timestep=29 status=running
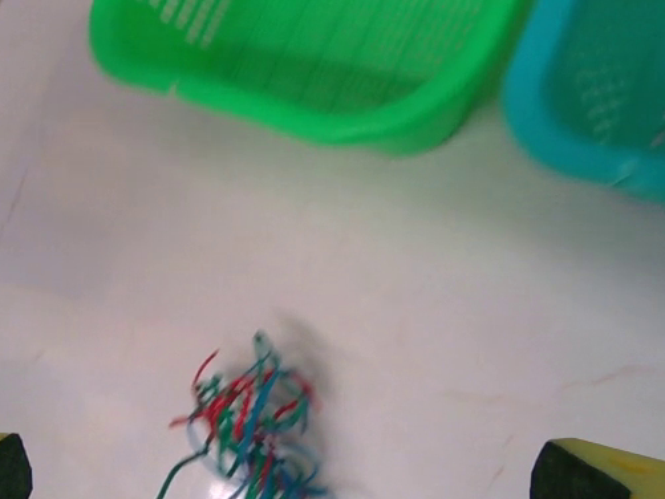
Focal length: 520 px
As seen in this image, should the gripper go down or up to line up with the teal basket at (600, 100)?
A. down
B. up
B.
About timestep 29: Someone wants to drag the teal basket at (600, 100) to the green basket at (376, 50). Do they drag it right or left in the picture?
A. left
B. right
A.
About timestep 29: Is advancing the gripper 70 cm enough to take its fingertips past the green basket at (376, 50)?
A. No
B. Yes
B.
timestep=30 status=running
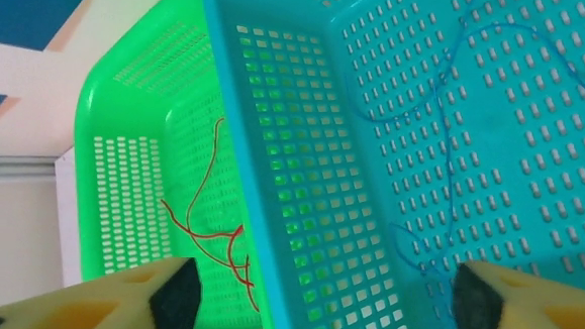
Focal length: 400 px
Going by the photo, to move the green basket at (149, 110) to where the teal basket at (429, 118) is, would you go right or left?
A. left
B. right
B.
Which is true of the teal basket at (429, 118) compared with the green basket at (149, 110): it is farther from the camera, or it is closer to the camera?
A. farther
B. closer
B.
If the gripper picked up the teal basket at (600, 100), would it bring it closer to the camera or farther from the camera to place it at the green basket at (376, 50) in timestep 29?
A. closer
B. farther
B.
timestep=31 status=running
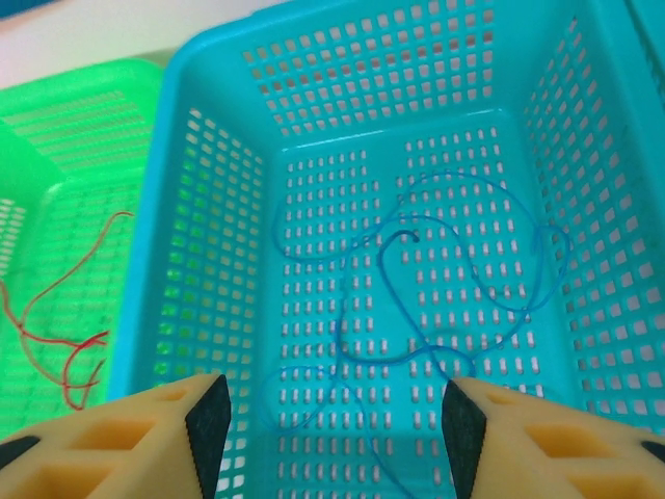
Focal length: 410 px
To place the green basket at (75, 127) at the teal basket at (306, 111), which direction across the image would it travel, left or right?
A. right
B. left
A.
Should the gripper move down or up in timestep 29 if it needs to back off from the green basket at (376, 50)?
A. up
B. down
B.
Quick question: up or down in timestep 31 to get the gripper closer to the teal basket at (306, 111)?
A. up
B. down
A.
